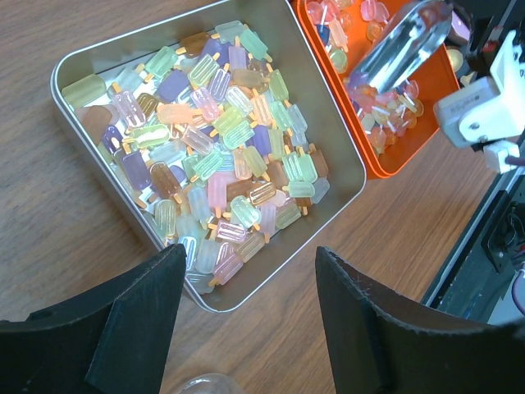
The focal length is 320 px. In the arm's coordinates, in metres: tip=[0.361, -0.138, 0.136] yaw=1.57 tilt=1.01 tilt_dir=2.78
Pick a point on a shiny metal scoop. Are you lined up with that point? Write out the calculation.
Shiny metal scoop: at (418, 29)
Where the gripper would land if lowered straight down: (182, 240)
Gap right in the picture ≈ 0.208 m
Gap up in the picture ≈ 0.202 m
Picture right, in the arm's axes = (cos(yaw), sin(yaw)) = (cos(1.57), sin(1.57)) = (0.001, 1.000)
Picture up, in the arm's axes = (-sin(yaw), cos(yaw)) = (-1.000, 0.001)
Move = gap right × picture right + gap up × picture up = 0.208 × (0.001, 1.000) + 0.202 × (-1.000, 0.001) = (-0.202, 0.208) m
Goal = tip + move = (0.361, -0.138) + (-0.202, 0.208) = (0.159, 0.070) m
Distance to move = √((-0.202)² + 0.208²) = 0.290 m
Lined up (within 0.02 m)? 0.290 ≥ 0.02, so no
